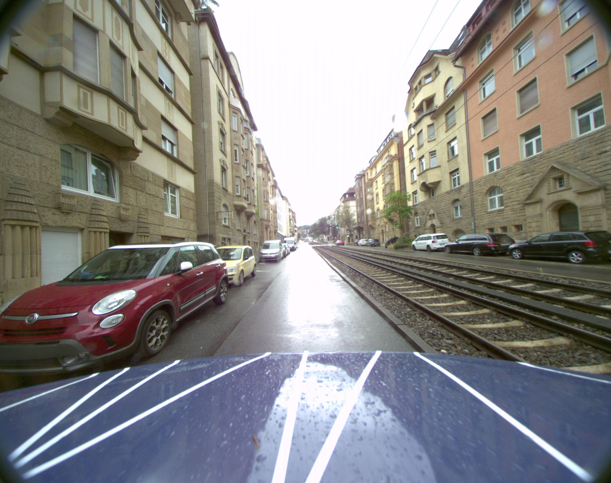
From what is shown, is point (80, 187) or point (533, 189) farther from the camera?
point (533, 189)

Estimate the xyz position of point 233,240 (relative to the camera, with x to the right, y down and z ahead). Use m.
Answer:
(-6.83, -0.28, 19.92)

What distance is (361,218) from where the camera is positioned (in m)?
58.6

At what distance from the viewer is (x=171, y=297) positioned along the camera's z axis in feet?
11.5

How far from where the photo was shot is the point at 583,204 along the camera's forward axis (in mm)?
12266

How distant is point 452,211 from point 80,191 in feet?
94.3

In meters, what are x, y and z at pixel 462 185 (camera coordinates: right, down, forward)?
(15.87, -5.95, 21.82)

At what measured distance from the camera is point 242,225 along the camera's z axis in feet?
76.5

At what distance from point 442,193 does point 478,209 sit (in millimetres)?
5869

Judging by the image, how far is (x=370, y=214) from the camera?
5077cm

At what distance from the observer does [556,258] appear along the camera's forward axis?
33.0ft

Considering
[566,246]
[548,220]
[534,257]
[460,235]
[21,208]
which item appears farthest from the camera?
[460,235]

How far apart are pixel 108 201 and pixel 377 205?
153 ft

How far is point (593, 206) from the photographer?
38.9 feet

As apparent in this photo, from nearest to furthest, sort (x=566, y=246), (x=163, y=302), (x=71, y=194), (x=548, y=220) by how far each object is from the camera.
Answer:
(x=163, y=302) → (x=71, y=194) → (x=566, y=246) → (x=548, y=220)

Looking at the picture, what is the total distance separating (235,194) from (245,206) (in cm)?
162

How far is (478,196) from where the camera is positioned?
783 inches

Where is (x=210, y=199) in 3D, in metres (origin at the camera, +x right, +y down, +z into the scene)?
(-7.33, -3.38, 16.36)

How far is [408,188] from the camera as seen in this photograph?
1303 inches

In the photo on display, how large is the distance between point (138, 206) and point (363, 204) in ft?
183

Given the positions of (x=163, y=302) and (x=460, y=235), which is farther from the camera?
(x=460, y=235)

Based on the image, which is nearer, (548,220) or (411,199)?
(548,220)

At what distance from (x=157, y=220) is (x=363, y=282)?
9.63 metres
